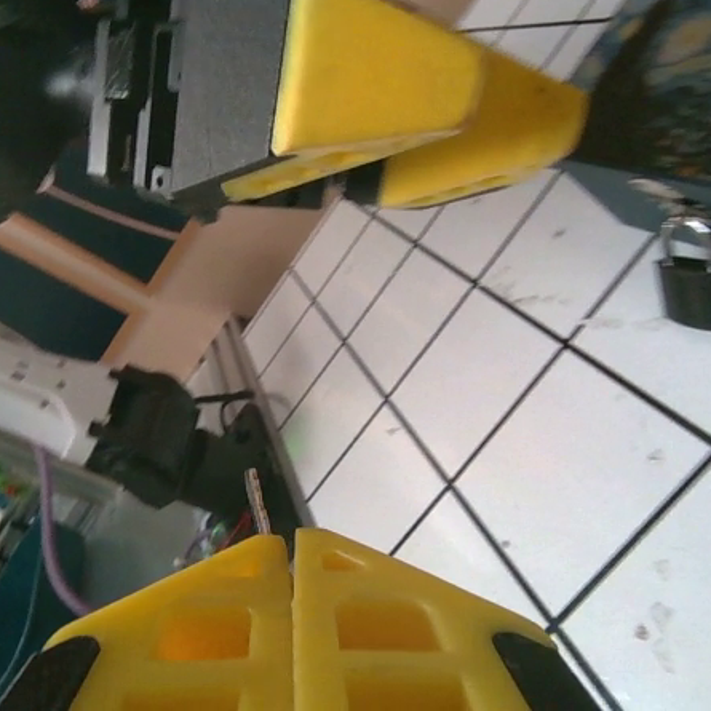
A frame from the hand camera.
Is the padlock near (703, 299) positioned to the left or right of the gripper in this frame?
Right

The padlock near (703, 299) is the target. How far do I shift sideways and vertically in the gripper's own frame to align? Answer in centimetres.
Right by 17.5 centimetres and down by 3.1 centimetres

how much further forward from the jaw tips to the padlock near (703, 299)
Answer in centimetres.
17.1 centimetres

